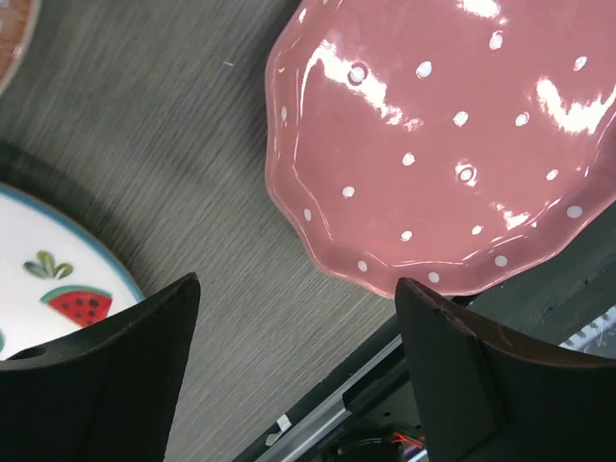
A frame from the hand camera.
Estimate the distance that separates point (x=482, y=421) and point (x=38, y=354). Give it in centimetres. 8.6 centimetres
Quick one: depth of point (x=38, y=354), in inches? 2.7 inches
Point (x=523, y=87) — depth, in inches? 7.0 inches
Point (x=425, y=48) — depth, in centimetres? 16.2 centimetres
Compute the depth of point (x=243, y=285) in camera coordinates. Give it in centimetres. 22.4 centimetres
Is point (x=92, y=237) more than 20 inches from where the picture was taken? nope
